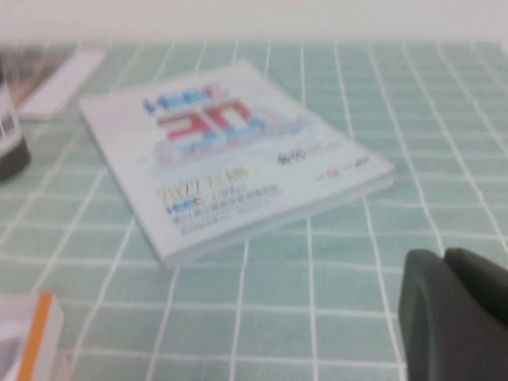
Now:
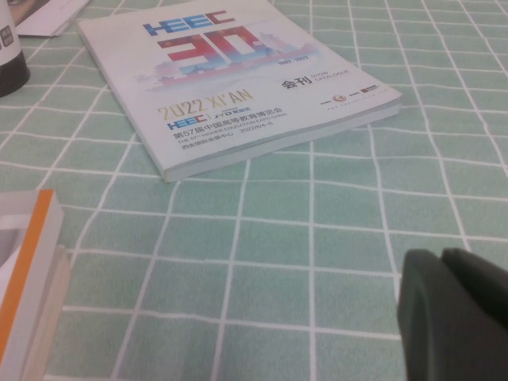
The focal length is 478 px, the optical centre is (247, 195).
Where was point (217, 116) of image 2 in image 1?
[214, 197]
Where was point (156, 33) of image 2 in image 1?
[154, 109]
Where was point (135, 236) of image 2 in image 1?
[135, 332]
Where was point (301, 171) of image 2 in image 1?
[299, 250]
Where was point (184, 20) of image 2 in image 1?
[181, 94]
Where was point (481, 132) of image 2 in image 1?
[476, 202]
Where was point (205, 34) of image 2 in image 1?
[201, 109]
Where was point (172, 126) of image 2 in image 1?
[171, 210]
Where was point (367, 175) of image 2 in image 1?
[365, 253]
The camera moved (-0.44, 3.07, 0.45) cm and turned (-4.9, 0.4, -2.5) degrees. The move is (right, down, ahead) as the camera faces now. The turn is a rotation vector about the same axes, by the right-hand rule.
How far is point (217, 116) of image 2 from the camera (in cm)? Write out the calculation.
Same point in image 1: (214, 197)
Lens distortion: small
Without the rotation = (214, 197) rotated by (4.9, -0.4, 2.5) degrees = (211, 155)
Shift in y = 155 − 116 = 39 px
Pixels from centre = 155 − 195 = -40 px
Depth = (focal length × move down − pixels from centre × move ahead) ÷ shift = (478 × 3.07 − (-40) × 0.45) ÷ 39 = (1467.46 − (-18)) ÷ 39 = 1485.46 ÷ 39 = 38.1 cm
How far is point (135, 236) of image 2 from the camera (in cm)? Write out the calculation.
Same point in image 1: (135, 332)
Lens distortion: small
Without the rotation = (135, 332) rotated by (4.9, -0.4, 2.5) degrees = (129, 284)
Shift in y = 284 − 236 = 48 px
Pixels from centre = 284 − 195 = 89 px
Depth = (focal length × move down − pixels from centre × move ahead) ÷ shift = (478 × 3.07 − 89 × 0.45) ÷ 48 = (1467.46 − 40.05) ÷ 48 = 1427.41 ÷ 48 = 29.7 cm
